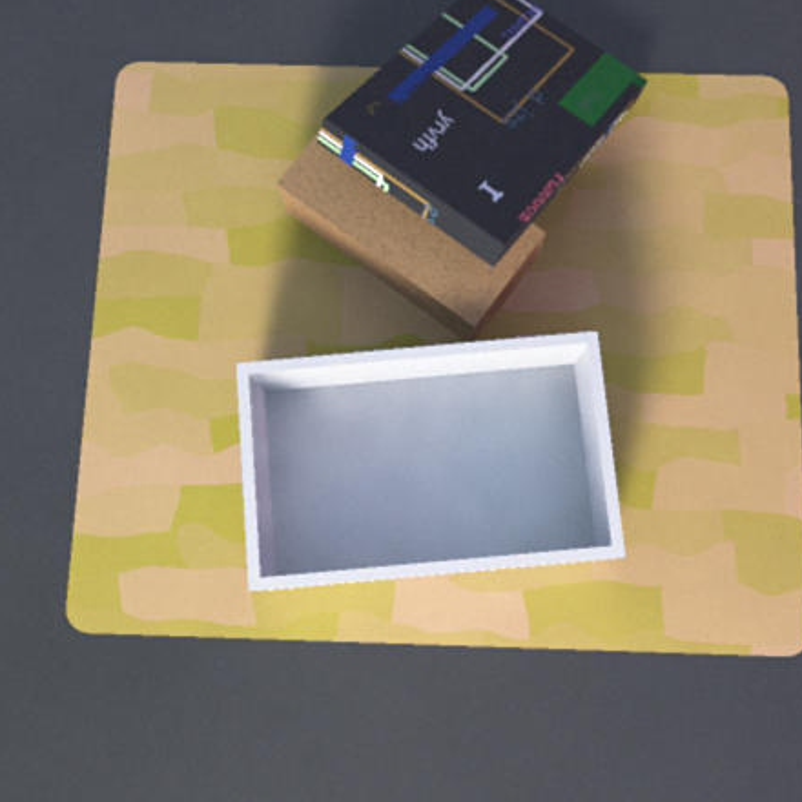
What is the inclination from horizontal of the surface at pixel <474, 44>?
about 25°

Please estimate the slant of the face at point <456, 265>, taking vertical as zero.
about 90°

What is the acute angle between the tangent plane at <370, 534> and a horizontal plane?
about 0°

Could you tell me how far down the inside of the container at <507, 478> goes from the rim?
about 1.5 inches

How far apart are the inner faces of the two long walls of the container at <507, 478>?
about 2.6 inches

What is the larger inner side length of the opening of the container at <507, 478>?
about 4.5 inches

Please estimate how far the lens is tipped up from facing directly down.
about 9°

